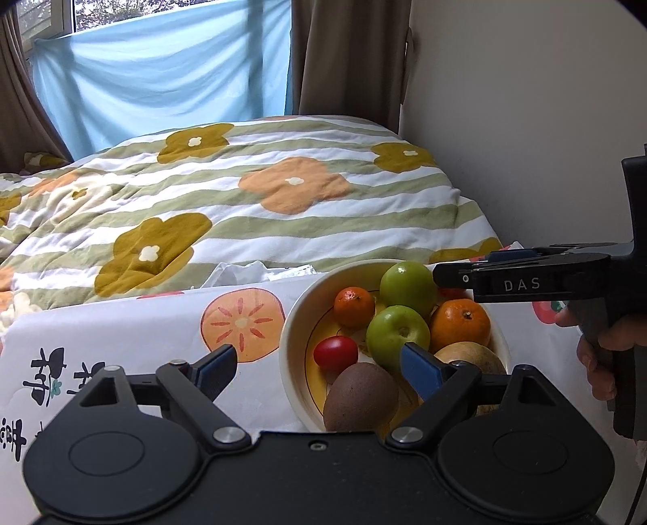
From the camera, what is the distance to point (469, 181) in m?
0.95

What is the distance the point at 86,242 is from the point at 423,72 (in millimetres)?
1350

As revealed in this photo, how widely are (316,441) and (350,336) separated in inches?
8.12

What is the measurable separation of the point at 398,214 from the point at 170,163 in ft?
2.40

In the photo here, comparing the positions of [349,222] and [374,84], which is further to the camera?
[374,84]

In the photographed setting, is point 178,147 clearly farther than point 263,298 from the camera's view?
Yes

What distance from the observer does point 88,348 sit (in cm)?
23.9

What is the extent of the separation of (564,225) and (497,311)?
1.888 feet

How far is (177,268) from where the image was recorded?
544 millimetres

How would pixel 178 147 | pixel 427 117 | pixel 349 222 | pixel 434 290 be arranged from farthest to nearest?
pixel 427 117 > pixel 178 147 > pixel 349 222 > pixel 434 290

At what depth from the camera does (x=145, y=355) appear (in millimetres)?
244

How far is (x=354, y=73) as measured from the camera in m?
1.12

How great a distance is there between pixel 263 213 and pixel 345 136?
1.719 ft

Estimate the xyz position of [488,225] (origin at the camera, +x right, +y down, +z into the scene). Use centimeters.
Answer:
(41.7, -13.3, 64.9)

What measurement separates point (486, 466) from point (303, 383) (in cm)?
19.2

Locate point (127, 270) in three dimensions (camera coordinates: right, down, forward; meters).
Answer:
(-0.417, -0.021, 0.563)

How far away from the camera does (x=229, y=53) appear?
3.427 ft

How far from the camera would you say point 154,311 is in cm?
27.8

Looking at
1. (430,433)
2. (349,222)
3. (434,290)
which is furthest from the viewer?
(349,222)

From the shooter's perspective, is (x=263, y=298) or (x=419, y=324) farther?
(x=263, y=298)

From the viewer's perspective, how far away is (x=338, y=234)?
2.124 feet

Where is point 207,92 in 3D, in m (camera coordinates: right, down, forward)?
(-0.522, -0.886, 1.152)

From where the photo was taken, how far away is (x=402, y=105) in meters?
1.20
